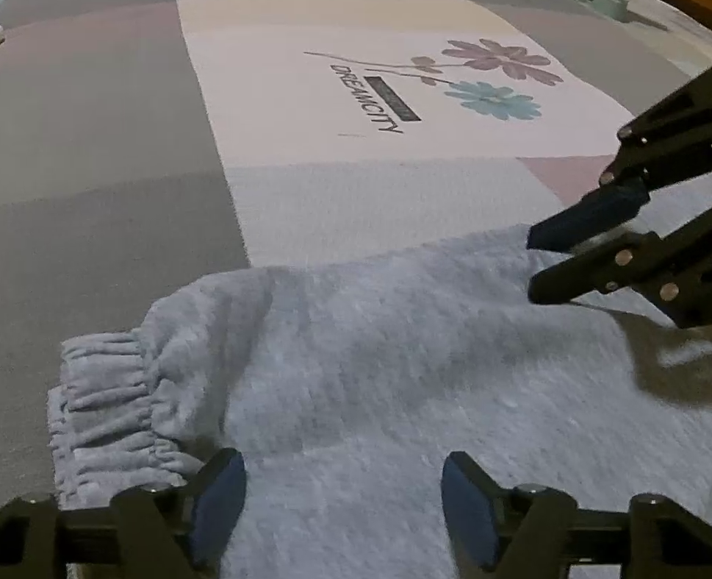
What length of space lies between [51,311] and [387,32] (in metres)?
0.395

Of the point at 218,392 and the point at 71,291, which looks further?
the point at 71,291

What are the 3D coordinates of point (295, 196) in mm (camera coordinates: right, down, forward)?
(-28, -43, 251)

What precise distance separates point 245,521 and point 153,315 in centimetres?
6.6

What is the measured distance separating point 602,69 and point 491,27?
123 mm

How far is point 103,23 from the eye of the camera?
0.436 meters

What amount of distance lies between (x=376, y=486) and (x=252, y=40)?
1.237 ft

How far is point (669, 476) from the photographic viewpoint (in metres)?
0.148

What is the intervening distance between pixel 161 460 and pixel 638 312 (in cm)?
18.9

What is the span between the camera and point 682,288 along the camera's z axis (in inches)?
6.34

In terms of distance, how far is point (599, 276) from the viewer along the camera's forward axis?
195 millimetres

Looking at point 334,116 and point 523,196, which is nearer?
point 523,196

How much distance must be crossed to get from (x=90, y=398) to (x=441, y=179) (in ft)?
0.675

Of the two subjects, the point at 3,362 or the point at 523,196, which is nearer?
the point at 3,362

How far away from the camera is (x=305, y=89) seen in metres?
0.342

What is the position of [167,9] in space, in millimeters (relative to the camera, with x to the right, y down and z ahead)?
(-182, -280, 469)

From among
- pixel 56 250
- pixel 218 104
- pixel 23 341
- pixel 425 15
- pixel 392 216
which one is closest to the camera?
pixel 23 341

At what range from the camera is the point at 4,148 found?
0.883 feet

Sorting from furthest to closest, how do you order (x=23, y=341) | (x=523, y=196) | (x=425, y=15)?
(x=425, y=15) → (x=523, y=196) → (x=23, y=341)

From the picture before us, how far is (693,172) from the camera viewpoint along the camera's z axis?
19.7 centimetres

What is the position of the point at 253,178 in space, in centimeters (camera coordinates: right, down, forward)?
(-4.9, -5.4, 25.8)

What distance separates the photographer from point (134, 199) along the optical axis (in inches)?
9.41

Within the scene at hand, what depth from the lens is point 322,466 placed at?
15.2cm
